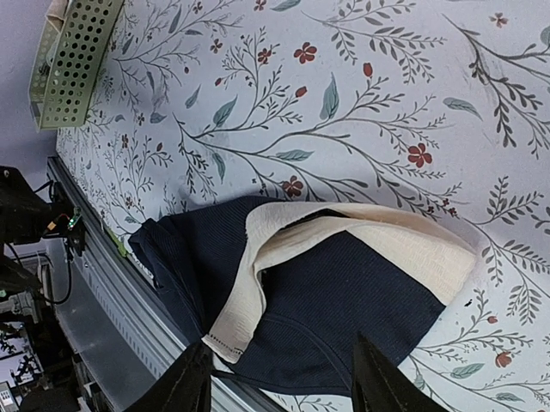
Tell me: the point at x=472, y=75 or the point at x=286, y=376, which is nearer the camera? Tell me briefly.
The point at x=472, y=75, it seems.

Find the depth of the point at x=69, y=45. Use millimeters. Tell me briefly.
It's about 306mm away.

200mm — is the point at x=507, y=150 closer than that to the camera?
Yes.

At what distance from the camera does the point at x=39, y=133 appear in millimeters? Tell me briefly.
Somewhere near 531mm.

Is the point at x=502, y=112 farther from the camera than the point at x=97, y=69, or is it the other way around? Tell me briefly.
The point at x=97, y=69 is the farther one.

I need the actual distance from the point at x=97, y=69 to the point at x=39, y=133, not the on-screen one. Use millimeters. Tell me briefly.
Straight line: 334mm.

